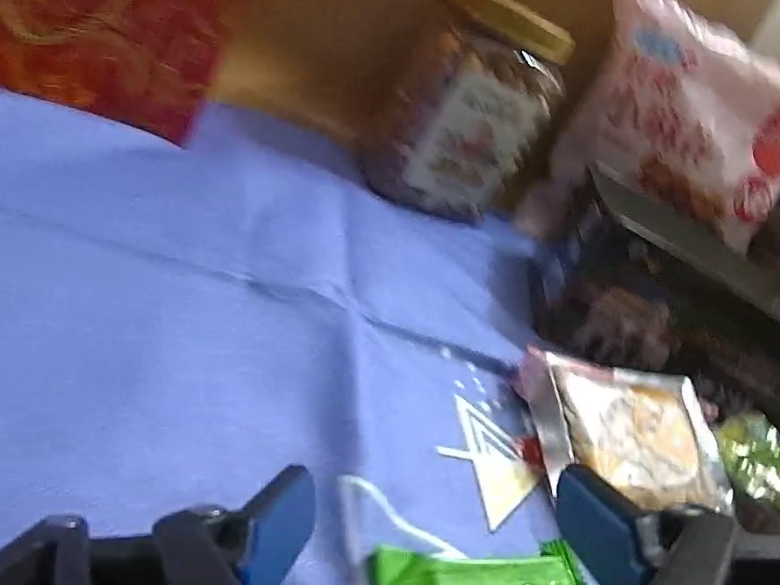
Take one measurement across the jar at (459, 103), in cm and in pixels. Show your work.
Actual size ≈ 10.7 cm
Edges: (403, 69), (532, 149)
Apparent size = √((532 − 403)² + (149 − 69)²) = 152 px
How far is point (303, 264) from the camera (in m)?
0.309
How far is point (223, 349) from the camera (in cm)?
24.1
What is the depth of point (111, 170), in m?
0.288
